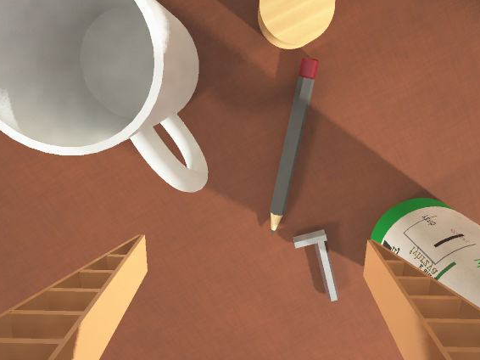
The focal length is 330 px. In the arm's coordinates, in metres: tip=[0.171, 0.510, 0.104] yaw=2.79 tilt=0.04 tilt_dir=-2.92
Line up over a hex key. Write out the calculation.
Hex key: pixel (322, 260)
Spot straight below the gripper: (253, 200)
Error right in the image ~ 0.046 m
Error up in the image ~ -0.038 m
Image right, in the arm's axes = (cos(yaw), sin(yaw)) = (cos(2.79), sin(2.79)) = (-0.939, 0.344)
Image up, in the arm's axes = (-sin(yaw), cos(yaw)) = (-0.344, -0.939)
Move = error right * image right + error up * image up = 0.046 * (-0.939, 0.344) + (-0.038) * (-0.344, -0.939) = (-0.030, 0.052) m
New position = tip + move = (0.171, 0.510) + (-0.030, 0.052) = (0.141, 0.562) m
Length of the move = sqrt((-0.030)**2 + 0.052**2) = 0.060 m
Lined up before the move (within 0.02 m)? 0.060 >= 0.02, so no
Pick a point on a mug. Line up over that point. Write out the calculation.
Mug: pixel (88, 62)
Spot straight below the gripper: (253, 200)
Error right in the image ~ -0.094 m
Error up in the image ~ 0.083 m
Image right, in the arm's axes = (cos(yaw), sin(yaw)) = (cos(2.79), sin(2.79)) = (-0.939, 0.344)
Image up, in the arm's axes = (-sin(yaw), cos(yaw)) = (-0.344, -0.939)
Move = error right * image right + error up * image up = -0.094 * (-0.939, 0.344) + 0.083 * (-0.344, -0.939) = (0.060, -0.110) m
New position = tip + move = (0.171, 0.510) + (0.060, -0.110) = (0.231, 0.400) m
Length of the move = sqrt(0.060**2 + (-0.110)**2) = 0.125 m
Lined up before the move (within 0.02 m)? 0.125 >= 0.02, so no
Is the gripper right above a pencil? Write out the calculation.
Pencil: pixel (293, 139)
Spot straight below the gripper: (253, 200)
Error right in the image ~ 0.023 m
Error up in the image ~ 0.042 m
Image right, in the arm's axes = (cos(yaw), sin(yaw)) = (cos(2.79), sin(2.79)) = (-0.939, 0.344)
Image up, in the arm's axes = (-sin(yaw), cos(yaw)) = (-0.344, -0.939)
Move = error right * image right + error up * image up = 0.023 * (-0.939, 0.344) + 0.042 * (-0.344, -0.939) = (-0.036, -0.032) m
New position = tip + move = (0.171, 0.510) + (-0.036, -0.032) = (0.135, 0.478) m
Length of the move = sqrt((-0.036)**2 + (-0.032)**2) = 0.048 m
Lined up (within 0.02 m)? 0.048 >= 0.02, so no
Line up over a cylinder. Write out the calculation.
Cylinder: pixel (295, 5)
Spot straight below the gripper: (253, 200)
Error right in the image ~ 0.018 m
Error up in the image ~ 0.111 m
Image right, in the arm's axes = (cos(yaw), sin(yaw)) = (cos(2.79), sin(2.79)) = (-0.939, 0.344)
Image up, in the arm's axes = (-sin(yaw), cos(yaw)) = (-0.344, -0.939)
Move = error right * image right + error up * image up = 0.018 * (-0.939, 0.344) + 0.111 * (-0.344, -0.939) = (-0.055, -0.098) m
New position = tip + move = (0.171, 0.510) + (-0.055, -0.098) = (0.116, 0.412) m
Length of the move = sqrt((-0.055)**2 + (-0.098)**2) = 0.112 m
Lined up before the move (within 0.02 m)? 0.112 >= 0.02, so no
